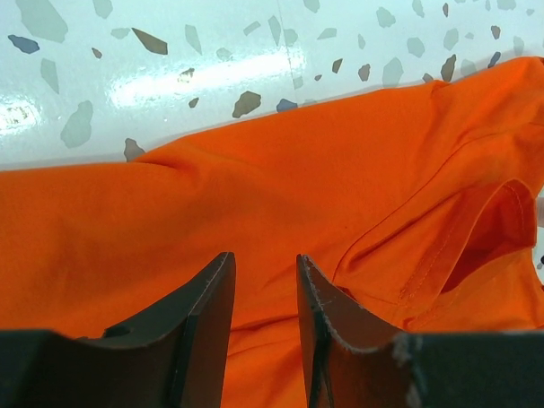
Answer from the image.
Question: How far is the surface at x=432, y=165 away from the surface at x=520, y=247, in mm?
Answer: around 81 mm

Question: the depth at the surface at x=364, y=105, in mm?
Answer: around 213 mm

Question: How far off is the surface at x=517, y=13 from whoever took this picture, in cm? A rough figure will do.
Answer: around 26 cm

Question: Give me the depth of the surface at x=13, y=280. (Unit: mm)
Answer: around 168 mm

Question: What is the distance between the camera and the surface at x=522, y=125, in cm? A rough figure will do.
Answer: around 24 cm

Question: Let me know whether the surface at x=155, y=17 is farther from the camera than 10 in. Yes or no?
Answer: no

